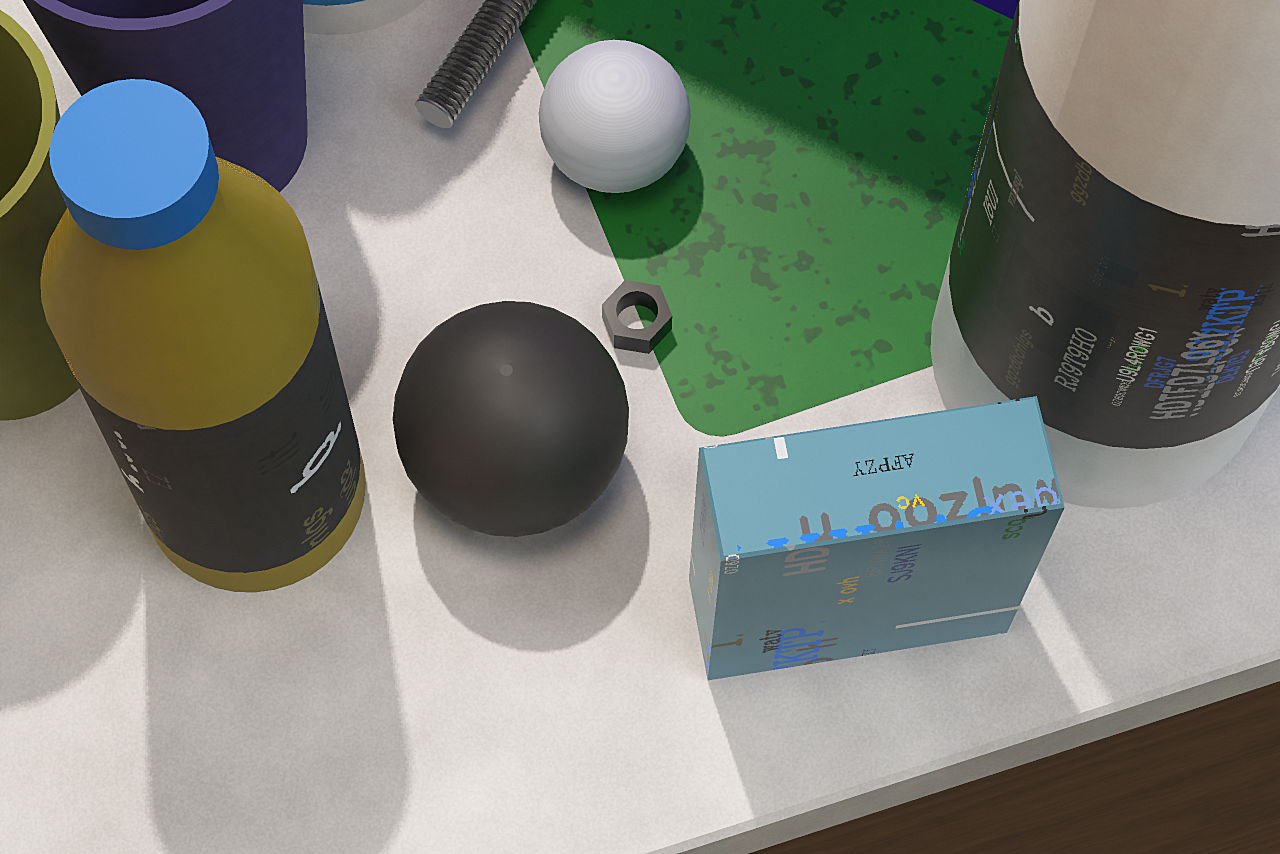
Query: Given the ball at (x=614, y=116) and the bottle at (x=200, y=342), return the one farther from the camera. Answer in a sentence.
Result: I think the ball.
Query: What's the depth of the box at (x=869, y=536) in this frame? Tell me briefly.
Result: Close to 53.3 centimetres.
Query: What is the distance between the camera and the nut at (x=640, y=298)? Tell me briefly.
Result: Estimated at 64.7 centimetres.
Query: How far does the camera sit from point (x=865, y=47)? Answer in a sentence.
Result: The depth is 68.2 centimetres.
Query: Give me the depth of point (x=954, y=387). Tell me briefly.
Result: 62.6 centimetres from the camera.
